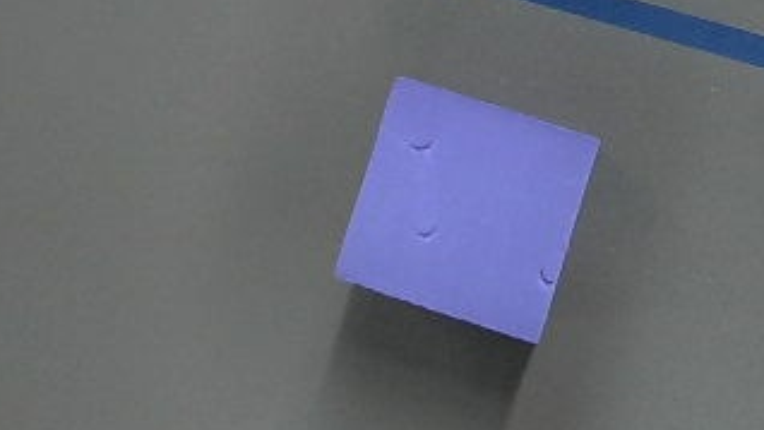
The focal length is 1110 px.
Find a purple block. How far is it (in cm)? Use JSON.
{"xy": [464, 217], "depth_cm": 31.4}
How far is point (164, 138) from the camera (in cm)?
38.8
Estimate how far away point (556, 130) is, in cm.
31.3
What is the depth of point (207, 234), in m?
0.385
